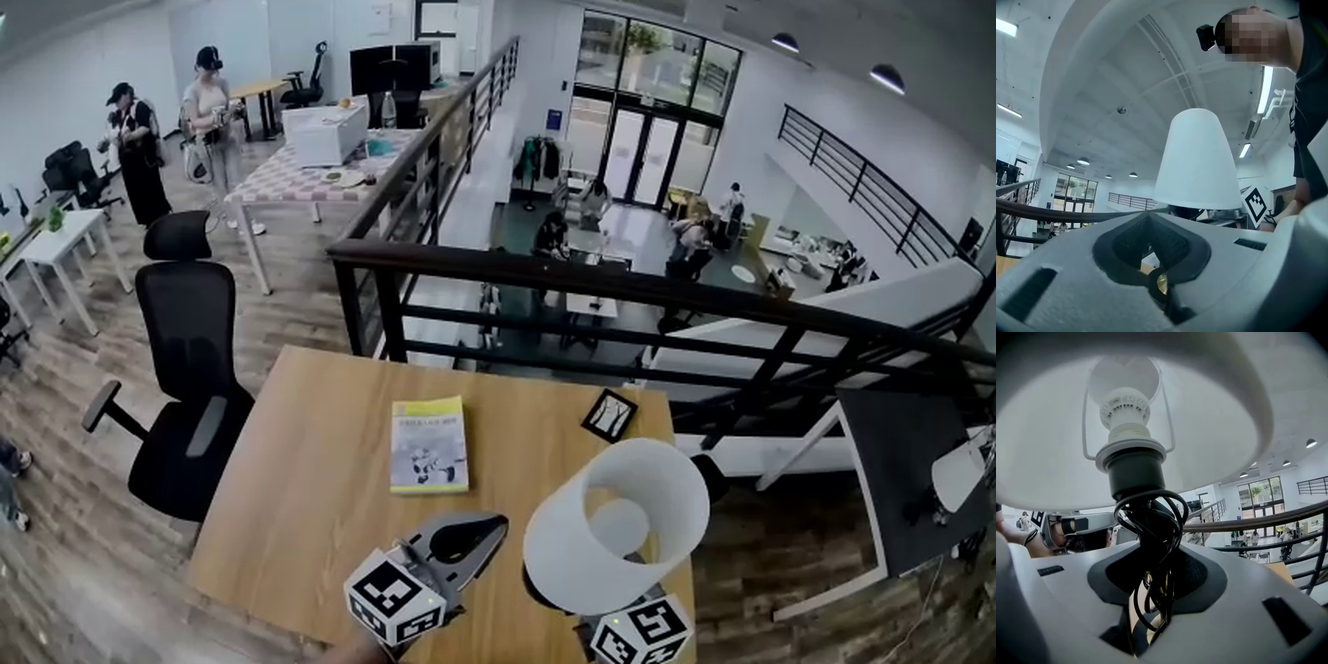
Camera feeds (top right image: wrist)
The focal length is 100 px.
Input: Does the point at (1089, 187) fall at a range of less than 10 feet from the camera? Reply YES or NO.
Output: NO
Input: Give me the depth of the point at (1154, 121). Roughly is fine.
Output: Roughly 10 feet
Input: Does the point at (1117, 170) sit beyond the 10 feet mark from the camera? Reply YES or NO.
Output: YES
